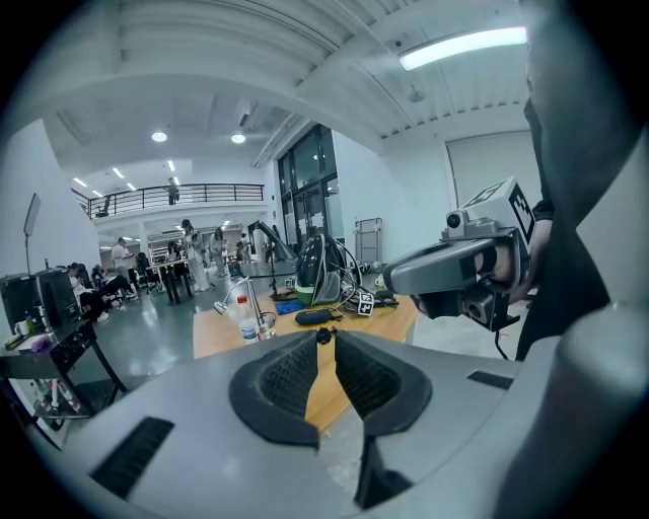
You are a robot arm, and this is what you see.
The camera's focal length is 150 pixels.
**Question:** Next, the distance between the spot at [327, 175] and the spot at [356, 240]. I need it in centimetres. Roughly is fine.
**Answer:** 206 cm

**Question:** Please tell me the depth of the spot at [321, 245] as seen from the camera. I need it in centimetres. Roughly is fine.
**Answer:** 83 cm

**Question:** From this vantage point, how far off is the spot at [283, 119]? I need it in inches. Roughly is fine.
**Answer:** 139 in

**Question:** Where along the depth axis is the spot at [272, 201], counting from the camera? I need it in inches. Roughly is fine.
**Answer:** 208 in

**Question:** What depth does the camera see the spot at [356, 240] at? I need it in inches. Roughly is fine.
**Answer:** 133 in

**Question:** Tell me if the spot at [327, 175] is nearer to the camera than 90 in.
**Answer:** no

